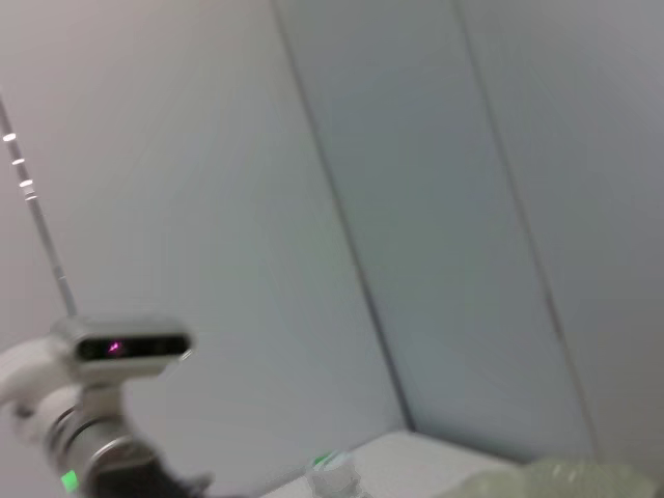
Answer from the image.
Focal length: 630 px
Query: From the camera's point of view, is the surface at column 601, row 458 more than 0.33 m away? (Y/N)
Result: Y.
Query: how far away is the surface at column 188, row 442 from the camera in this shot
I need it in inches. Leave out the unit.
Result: 33.1
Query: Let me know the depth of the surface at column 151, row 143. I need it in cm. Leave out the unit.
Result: 83.7
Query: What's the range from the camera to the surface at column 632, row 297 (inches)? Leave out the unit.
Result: 21.0
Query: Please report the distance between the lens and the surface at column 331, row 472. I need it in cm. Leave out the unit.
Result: 41.1
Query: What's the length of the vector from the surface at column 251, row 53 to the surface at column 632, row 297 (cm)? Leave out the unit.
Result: 60.3
